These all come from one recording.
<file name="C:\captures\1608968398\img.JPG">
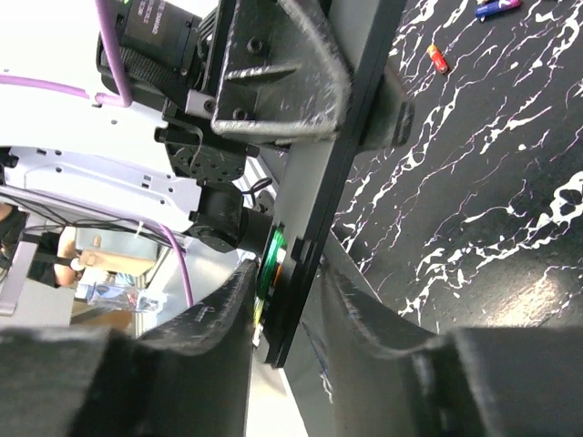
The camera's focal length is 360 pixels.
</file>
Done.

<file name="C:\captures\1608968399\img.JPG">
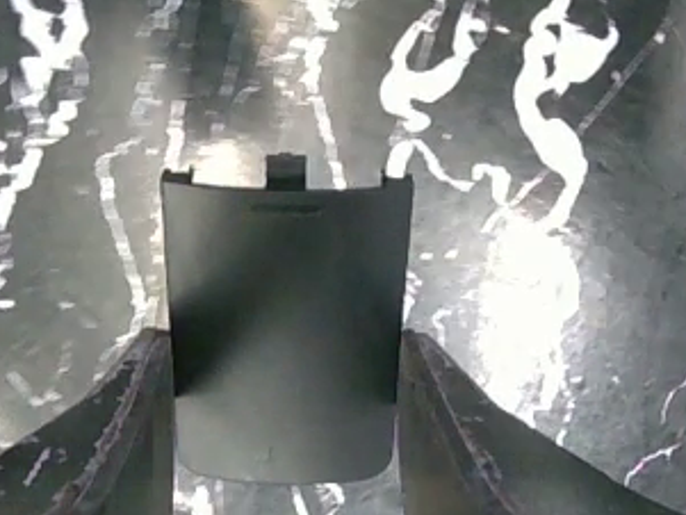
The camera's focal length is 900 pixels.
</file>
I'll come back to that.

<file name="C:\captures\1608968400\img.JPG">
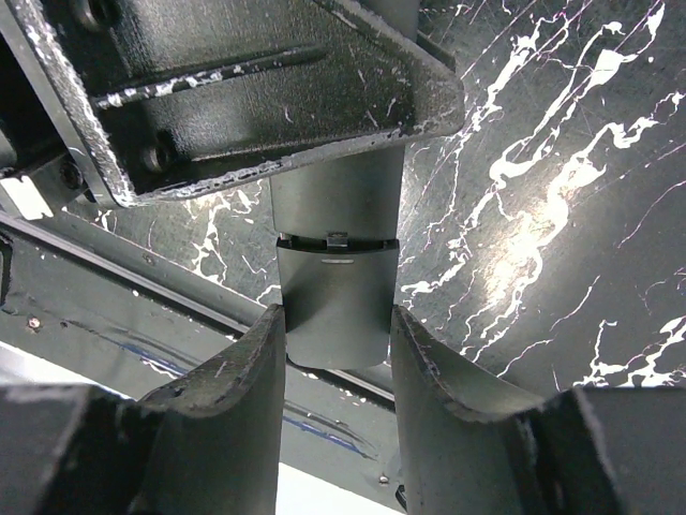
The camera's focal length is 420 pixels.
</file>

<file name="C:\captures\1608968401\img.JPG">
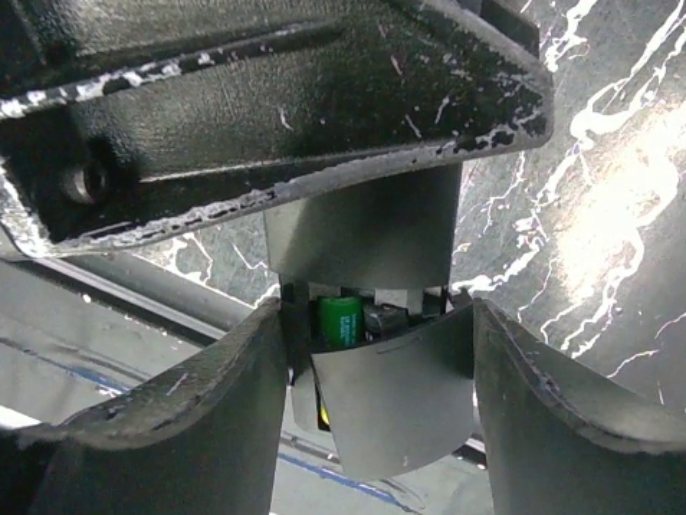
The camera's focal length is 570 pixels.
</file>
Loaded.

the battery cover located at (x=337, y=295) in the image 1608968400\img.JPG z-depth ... 13.9 centimetres.
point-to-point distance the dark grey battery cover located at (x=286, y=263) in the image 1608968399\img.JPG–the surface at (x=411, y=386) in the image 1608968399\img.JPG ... 2.8 centimetres.
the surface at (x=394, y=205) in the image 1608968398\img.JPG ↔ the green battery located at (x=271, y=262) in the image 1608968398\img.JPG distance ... 29.2 centimetres.
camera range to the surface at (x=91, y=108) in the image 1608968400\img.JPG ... 8.2 centimetres.
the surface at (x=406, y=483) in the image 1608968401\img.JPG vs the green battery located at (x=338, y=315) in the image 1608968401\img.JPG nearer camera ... The green battery located at (x=338, y=315) in the image 1608968401\img.JPG.
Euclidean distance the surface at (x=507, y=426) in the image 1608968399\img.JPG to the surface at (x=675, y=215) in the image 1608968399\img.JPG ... 18.7 centimetres.
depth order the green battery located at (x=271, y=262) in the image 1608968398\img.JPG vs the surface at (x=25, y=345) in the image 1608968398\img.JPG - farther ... The green battery located at (x=271, y=262) in the image 1608968398\img.JPG.
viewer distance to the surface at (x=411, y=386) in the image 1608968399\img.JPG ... 12.3 centimetres.
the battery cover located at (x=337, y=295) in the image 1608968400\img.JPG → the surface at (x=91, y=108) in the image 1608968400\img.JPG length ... 8.5 centimetres.
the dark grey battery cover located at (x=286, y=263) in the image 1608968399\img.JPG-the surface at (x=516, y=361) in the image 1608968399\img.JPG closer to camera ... The dark grey battery cover located at (x=286, y=263) in the image 1608968399\img.JPG.
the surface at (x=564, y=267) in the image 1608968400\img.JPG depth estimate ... 29.2 centimetres.
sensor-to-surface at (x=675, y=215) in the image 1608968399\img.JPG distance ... 26.8 centimetres.
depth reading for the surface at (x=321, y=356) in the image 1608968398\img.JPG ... 41.1 centimetres.
